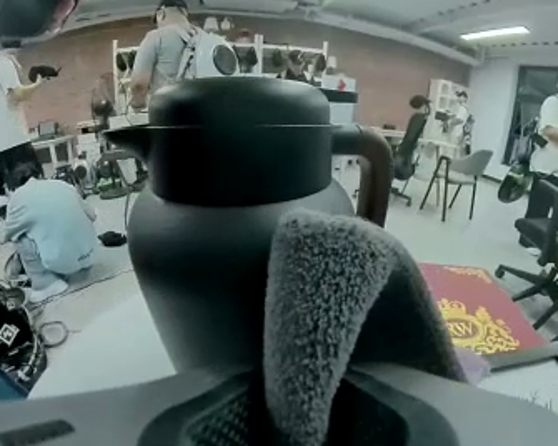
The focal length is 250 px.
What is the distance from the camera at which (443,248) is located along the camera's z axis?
1.716 metres

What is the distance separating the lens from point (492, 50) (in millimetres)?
3578

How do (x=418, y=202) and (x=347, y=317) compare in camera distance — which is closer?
(x=347, y=317)

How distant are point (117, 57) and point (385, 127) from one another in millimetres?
4734

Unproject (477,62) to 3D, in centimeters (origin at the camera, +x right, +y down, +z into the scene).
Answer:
(412.0, -351.8, 387.4)

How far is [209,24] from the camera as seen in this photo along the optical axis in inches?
116.81

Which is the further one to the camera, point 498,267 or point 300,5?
point 300,5

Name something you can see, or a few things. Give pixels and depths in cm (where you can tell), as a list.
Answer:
- kettle [234, 205]
- cloth [318, 315]: 7.0 cm

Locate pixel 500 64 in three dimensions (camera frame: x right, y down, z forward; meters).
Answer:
(4.463, -3.386, 3.529)

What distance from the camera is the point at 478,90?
415.8 cm

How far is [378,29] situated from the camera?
3559 millimetres

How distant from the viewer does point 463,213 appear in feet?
7.875

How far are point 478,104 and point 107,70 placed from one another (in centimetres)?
717.8

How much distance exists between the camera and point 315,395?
70 mm

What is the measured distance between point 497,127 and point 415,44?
8.048 feet

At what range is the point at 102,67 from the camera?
331.4cm

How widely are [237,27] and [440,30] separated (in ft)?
12.163

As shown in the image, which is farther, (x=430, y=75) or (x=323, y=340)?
(x=430, y=75)
